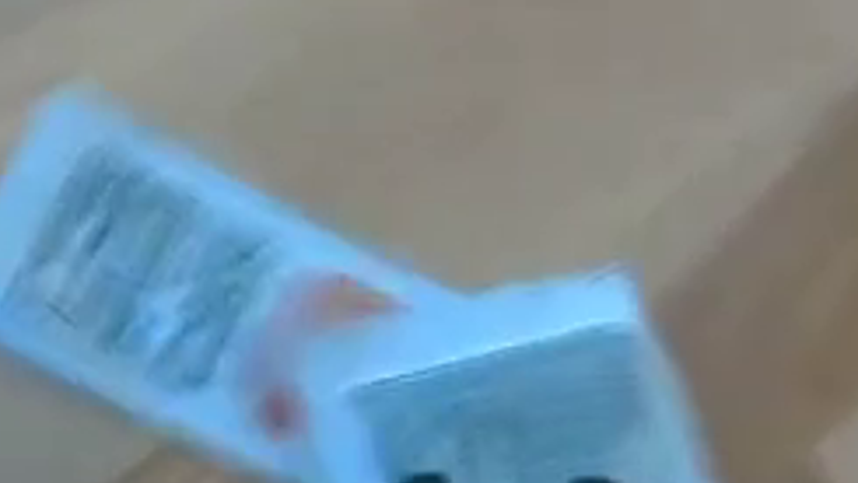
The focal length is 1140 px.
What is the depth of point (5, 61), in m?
0.148
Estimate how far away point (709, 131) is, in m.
0.192
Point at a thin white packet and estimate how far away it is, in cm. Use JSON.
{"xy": [138, 274], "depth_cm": 14.8}
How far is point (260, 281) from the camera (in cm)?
15.4
